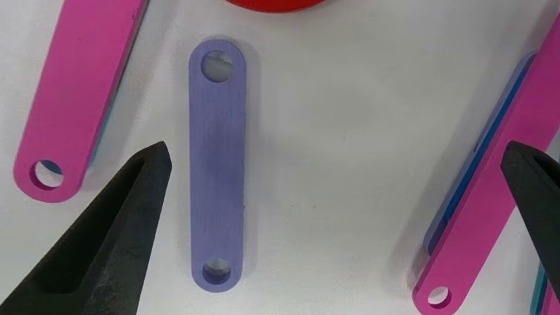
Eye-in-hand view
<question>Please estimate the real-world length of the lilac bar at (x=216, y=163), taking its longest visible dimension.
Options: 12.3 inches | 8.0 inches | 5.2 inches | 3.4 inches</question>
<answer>3.4 inches</answer>
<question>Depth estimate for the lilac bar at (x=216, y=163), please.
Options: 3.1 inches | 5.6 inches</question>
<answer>5.6 inches</answer>
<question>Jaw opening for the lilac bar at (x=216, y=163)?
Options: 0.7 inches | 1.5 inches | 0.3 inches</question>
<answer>0.7 inches</answer>
